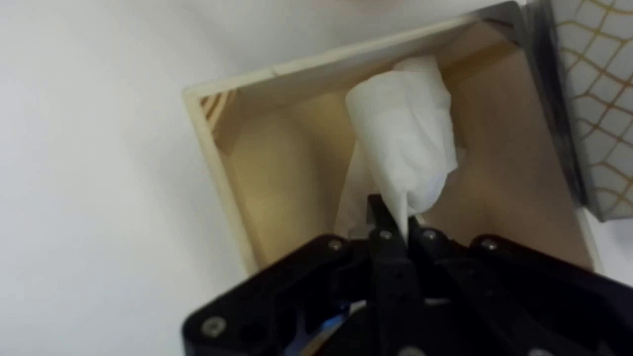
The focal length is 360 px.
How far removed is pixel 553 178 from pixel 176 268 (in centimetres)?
17.3

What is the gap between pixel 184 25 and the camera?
0.18 metres

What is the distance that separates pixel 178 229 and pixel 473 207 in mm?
154

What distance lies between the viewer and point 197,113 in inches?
4.66

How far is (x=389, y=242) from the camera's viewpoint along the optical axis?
123 mm

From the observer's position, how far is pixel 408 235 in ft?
0.43

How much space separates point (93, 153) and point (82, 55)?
4.7cm

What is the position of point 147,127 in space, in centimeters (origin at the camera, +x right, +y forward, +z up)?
(-8.3, 17.6, 2.5)

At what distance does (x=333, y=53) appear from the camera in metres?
0.14

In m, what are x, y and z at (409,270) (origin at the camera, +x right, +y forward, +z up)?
(0.025, 0.099, -0.025)

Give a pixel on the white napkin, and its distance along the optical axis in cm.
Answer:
(403, 133), 14.1 cm

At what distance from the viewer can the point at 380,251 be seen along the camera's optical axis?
0.380ft

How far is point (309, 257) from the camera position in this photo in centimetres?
11.3

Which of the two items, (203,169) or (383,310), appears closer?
(383,310)

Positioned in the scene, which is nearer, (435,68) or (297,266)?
(297,266)

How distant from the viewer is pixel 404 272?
99 millimetres

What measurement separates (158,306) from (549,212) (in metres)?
0.18
